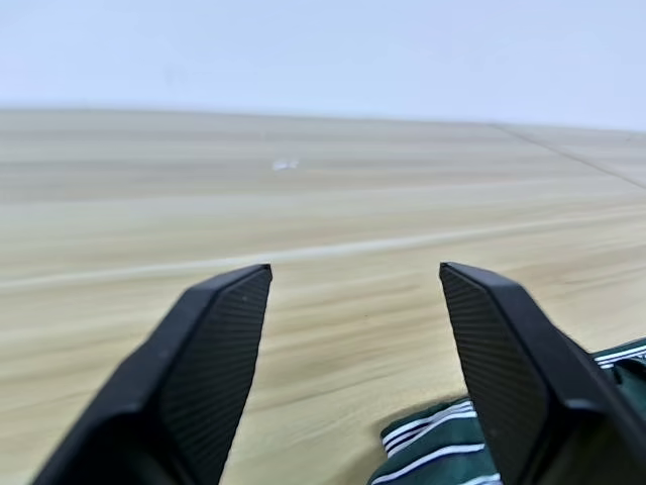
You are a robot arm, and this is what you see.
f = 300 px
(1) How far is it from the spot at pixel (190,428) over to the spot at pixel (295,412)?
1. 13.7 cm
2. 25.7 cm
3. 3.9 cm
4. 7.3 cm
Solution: 1.
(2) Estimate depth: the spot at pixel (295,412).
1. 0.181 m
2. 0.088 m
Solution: 1.
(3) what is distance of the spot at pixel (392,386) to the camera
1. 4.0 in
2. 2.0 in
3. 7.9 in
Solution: 3.
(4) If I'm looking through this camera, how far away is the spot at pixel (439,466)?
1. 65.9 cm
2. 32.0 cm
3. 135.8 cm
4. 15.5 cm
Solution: 4.
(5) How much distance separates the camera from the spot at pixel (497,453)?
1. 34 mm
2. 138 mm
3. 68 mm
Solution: 3.
